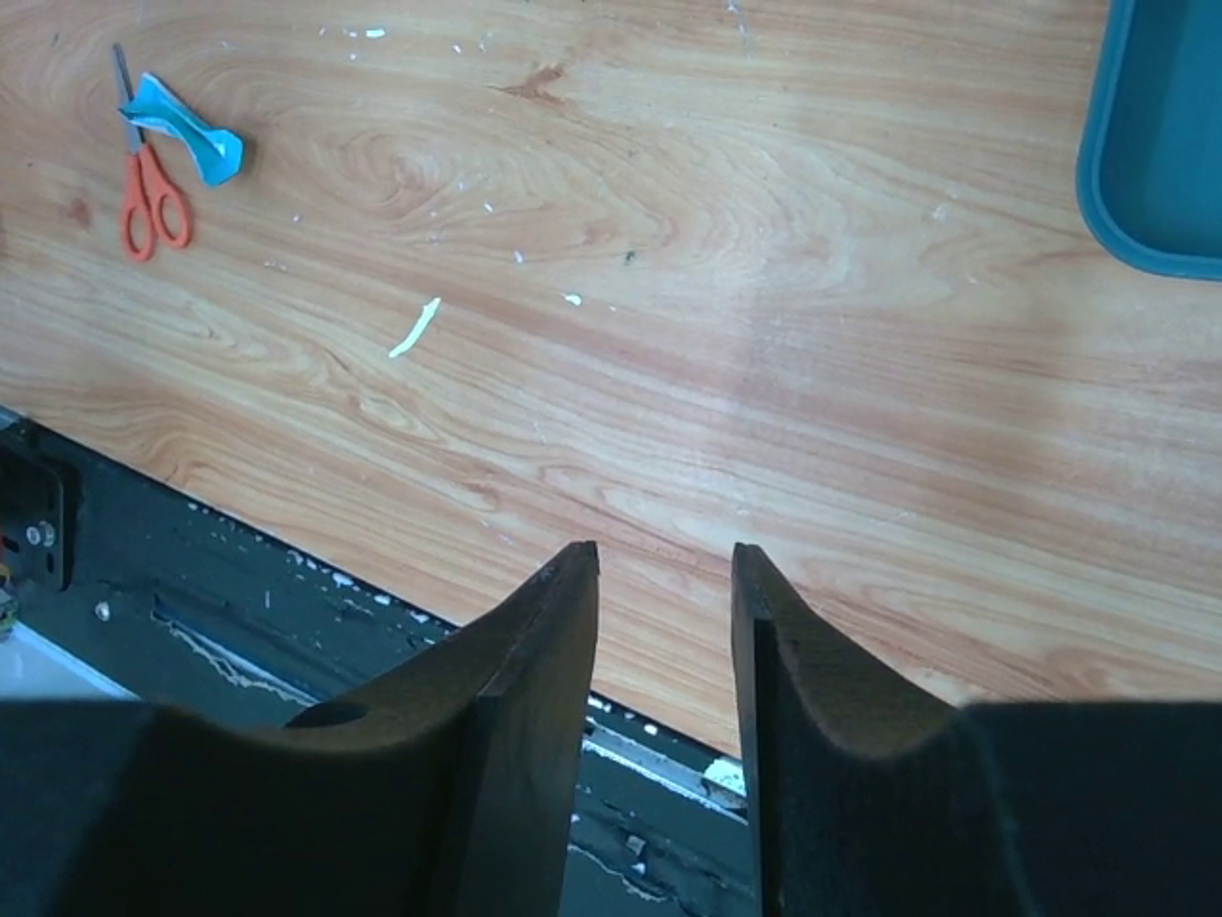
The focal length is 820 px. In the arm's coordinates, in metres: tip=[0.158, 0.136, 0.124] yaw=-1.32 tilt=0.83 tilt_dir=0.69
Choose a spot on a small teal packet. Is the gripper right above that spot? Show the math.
Small teal packet: at (153, 109)
Spot straight below the gripper: (830, 472)
Error right in the image ≈ -0.288 m
Error up in the image ≈ 0.135 m
Image right, in the arm's axes = (cos(yaw), sin(yaw)) = (cos(-1.32), sin(-1.32)) = (0.248, -0.969)
Image up, in the arm's axes = (-sin(yaw), cos(yaw)) = (0.969, 0.248)
Move = error right × image right + error up × image up = -0.288 × (0.248, -0.969) + 0.135 × (0.969, 0.248) = (0.059, 0.313) m
Goal = tip + move = (0.158, 0.136) + (0.059, 0.313) = (0.217, 0.449) m
Distance to move = √(0.059² + 0.313²) = 0.319 m
Lined up (within 0.02 m)? 0.319 ≥ 0.02, so no
